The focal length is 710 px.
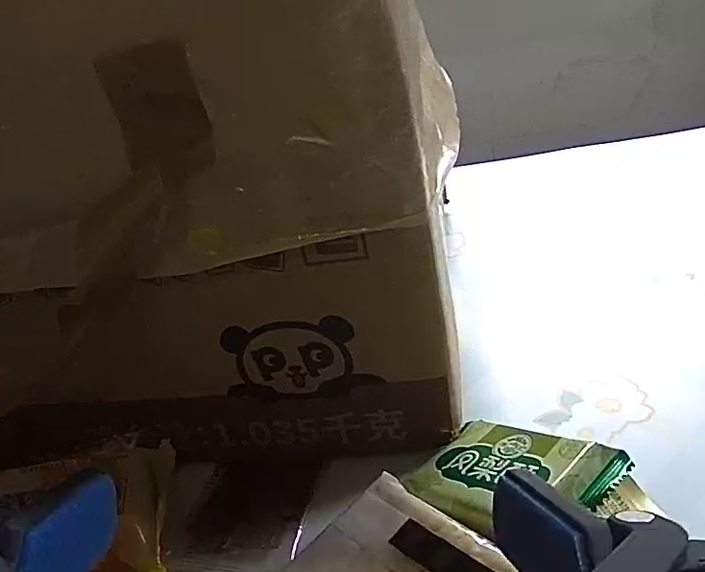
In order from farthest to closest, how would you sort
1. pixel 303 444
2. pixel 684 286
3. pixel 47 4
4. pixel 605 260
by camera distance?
pixel 605 260 → pixel 684 286 → pixel 303 444 → pixel 47 4

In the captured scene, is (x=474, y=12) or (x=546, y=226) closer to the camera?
(x=546, y=226)

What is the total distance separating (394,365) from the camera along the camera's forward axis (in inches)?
9.81

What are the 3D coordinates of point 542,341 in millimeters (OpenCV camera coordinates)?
(85, 24, 313)

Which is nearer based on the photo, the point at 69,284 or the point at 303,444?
the point at 69,284

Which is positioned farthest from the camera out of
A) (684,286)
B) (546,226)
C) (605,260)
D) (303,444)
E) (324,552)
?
(546,226)

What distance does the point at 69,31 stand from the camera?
0.190 meters

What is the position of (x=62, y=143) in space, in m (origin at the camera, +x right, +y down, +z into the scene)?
(-0.091, -0.046, 0.211)

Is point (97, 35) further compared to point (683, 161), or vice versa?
point (683, 161)

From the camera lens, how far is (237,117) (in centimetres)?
20.3

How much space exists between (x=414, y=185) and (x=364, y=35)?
4.8cm

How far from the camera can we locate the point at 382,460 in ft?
0.884

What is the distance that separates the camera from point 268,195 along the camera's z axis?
21.5cm

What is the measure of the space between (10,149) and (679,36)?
1673 millimetres

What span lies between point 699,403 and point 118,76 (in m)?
0.240

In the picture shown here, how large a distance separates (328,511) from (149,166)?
0.451 ft

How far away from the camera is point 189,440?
0.280 meters

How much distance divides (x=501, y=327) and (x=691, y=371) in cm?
9.1

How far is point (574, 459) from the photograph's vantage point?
0.708 ft

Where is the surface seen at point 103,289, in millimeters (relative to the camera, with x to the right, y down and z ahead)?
(-83, 1, 231)

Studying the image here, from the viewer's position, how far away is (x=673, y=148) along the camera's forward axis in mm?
452

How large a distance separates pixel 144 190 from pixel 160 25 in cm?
5.4

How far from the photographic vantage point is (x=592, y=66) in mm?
1555
